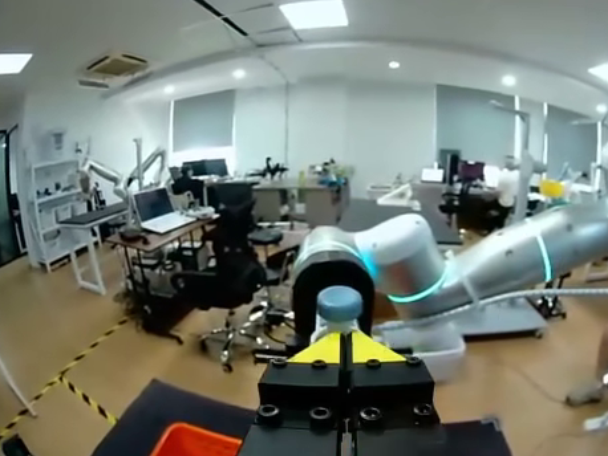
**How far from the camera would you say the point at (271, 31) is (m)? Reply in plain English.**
The point at (271, 31) has a depth from the camera of 2.614 metres.

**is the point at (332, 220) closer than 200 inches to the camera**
yes

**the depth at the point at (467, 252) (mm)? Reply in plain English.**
The point at (467, 252) lies at roughly 364 millimetres from the camera.

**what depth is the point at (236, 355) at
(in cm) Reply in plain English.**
The distance from the camera to the point at (236, 355) is 162.5 centimetres.

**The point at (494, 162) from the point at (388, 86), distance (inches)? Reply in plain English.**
Going straight from the point at (494, 162) to the point at (388, 86) covers 93.7 inches.

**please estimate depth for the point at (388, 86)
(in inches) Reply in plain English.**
Measured from the camera, the point at (388, 86) is 167.8 inches away.

